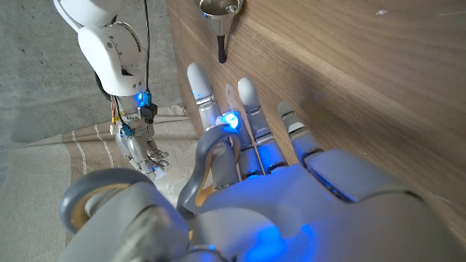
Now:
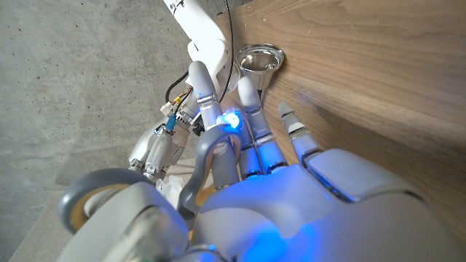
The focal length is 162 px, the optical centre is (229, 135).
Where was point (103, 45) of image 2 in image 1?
out of view
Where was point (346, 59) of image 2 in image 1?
[293, 9]
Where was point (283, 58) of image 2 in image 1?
[243, 0]
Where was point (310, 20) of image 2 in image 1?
out of view
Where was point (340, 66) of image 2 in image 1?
[288, 17]
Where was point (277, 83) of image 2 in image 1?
[239, 28]
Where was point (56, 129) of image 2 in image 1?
out of view
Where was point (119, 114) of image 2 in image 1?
[68, 60]
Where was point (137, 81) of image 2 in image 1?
hidden
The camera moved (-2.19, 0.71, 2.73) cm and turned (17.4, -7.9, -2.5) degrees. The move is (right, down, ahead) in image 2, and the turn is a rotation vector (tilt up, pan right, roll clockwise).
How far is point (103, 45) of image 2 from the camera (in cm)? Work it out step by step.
Match in image 1: out of view, so can't triangulate
Depth by eye: about 69.9 cm
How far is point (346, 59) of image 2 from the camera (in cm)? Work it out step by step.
Match in image 1: (293, 9)
Lens distortion: small, but non-square pixels can throw off triangulation
Depth by eye: about 17.2 cm
